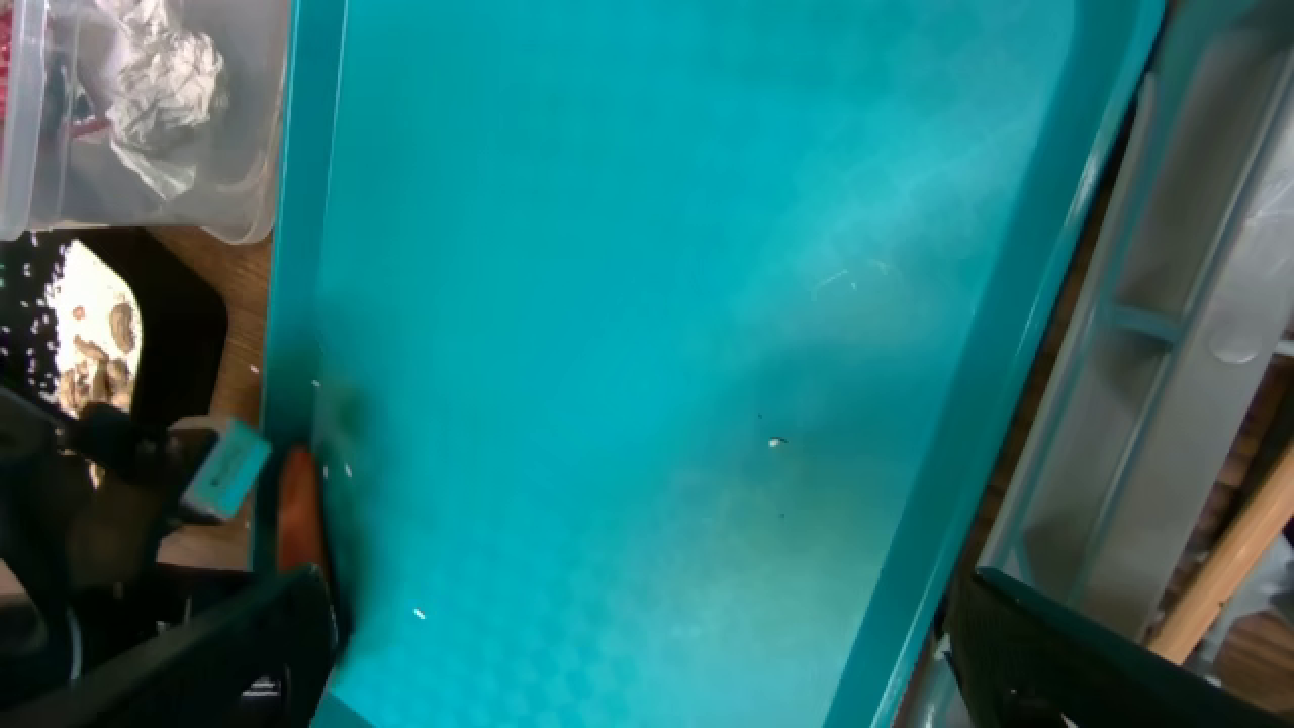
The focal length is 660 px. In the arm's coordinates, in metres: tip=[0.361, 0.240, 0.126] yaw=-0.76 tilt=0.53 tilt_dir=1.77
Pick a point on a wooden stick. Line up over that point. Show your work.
Wooden stick: pixel (1250, 534)
Going straight down, the gripper lands at: (819, 420)
Error right in the picture ~ 0.094 m
Error up in the picture ~ -0.003 m
Picture right, in the arm's axes = (cos(yaw), sin(yaw)) = (cos(-0.76), sin(-0.76)) = (0.725, -0.689)
Picture up, in the arm's axes = (-sin(yaw), cos(yaw)) = (0.689, 0.725)
Move = error right * picture right + error up * picture up = 0.094 * (0.725, -0.689) + (-0.003) * (0.689, 0.725) = (0.066, -0.067) m
New position = tip + move = (0.361, 0.240) + (0.066, -0.067) = (0.427, 0.173) m
Distance to move = sqrt(0.066**2 + (-0.067)**2) = 0.094 m
Lined up to begin with (within 0.02 m)? 0.094 >= 0.02, so no
